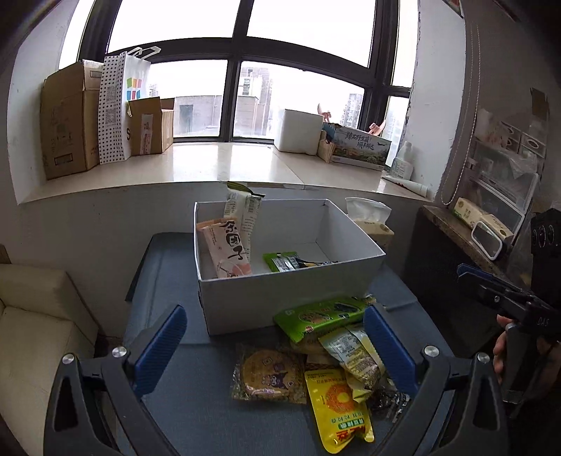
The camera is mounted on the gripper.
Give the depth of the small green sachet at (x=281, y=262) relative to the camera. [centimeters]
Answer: I'd estimate 43.4 cm.
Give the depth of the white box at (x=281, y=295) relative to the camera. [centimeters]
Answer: I'd estimate 28.2 cm.
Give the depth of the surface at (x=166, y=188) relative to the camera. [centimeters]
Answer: I'd estimate 42.6 cm.
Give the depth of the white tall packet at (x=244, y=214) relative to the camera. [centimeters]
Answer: I'd estimate 36.4 cm.
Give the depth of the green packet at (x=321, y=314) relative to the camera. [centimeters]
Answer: I'd estimate 29.3 cm.
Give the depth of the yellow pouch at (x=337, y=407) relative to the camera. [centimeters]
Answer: I'd estimate 20.3 cm.
